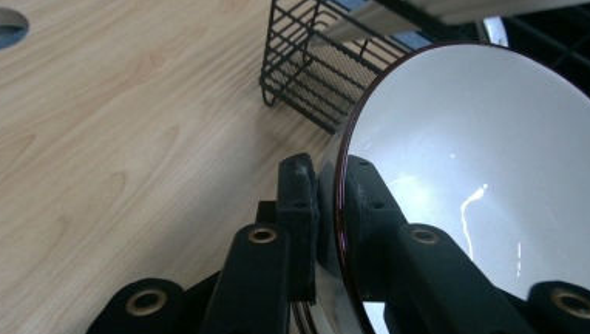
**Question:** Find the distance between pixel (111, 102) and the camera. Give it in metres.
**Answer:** Roughly 0.245 metres from the viewpoint.

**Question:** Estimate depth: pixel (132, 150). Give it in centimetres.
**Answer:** About 23.0 centimetres from the camera.

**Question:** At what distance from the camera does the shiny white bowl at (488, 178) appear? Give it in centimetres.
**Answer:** 16.3 centimetres, roughly.

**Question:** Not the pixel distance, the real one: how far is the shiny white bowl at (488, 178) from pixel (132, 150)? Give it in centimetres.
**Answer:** Roughly 21.8 centimetres in a straight line.

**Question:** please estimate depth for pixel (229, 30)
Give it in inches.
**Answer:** Depth: 12.1 inches.

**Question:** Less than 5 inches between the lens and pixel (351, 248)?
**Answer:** Yes

